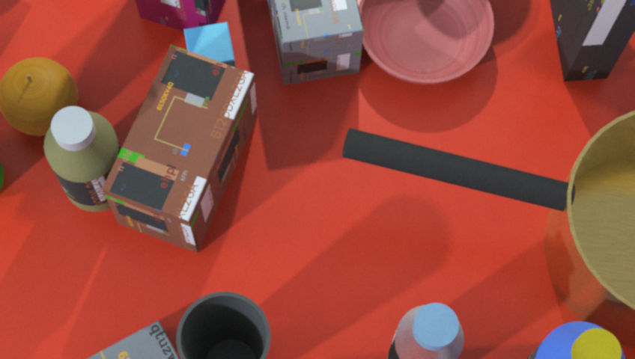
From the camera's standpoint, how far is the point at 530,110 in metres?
0.972

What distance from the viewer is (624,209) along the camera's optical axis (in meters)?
0.938

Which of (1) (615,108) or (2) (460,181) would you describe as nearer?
(2) (460,181)

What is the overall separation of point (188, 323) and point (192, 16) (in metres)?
0.279

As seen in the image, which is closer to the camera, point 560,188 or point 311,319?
point 560,188

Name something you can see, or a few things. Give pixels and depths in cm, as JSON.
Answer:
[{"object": "bowl", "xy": [427, 37], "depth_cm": 99.0}]

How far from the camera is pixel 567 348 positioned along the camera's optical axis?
0.775 m

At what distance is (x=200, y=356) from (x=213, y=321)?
36mm

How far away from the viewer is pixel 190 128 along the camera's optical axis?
0.870 m

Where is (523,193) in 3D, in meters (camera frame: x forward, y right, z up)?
(0.843, 0.150, -0.010)

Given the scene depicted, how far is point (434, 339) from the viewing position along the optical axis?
0.770 m

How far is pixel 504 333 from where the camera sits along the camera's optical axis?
90.5 cm

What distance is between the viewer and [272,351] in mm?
897

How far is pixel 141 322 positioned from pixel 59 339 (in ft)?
0.212

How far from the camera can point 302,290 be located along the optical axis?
0.914 metres

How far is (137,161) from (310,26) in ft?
0.570

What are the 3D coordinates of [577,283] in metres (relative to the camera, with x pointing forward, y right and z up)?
(0.863, 0.194, -0.078)

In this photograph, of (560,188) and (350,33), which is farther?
(350,33)
